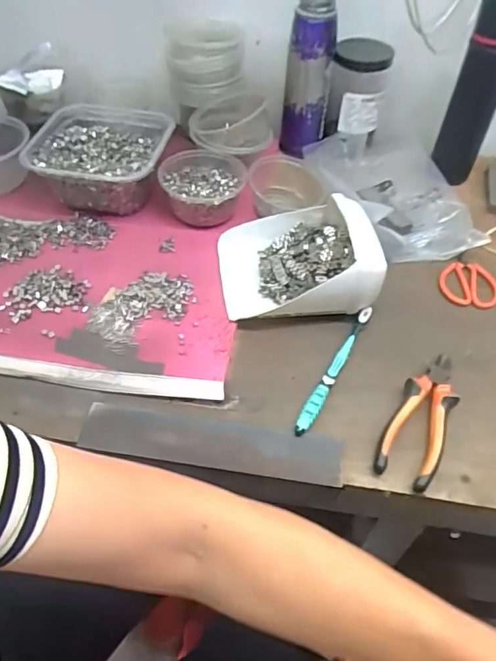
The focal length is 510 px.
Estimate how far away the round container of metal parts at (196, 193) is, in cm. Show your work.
Endpoints: (157, 180), (246, 180)
True span ≈ 12.0 cm
Apparent span = 246 - 157 = 89 px
Distance = focal length × true span / apparent span = 510 × 12.0 / 89 = 68.8 cm
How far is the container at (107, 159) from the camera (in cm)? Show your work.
Endpoints: (19, 158), (160, 158)
True span ≈ 19.7 cm
Apparent span = 160 - 19 = 141 px
Distance = focal length × true span / apparent span = 510 × 19.7 / 141 = 71.3 cm
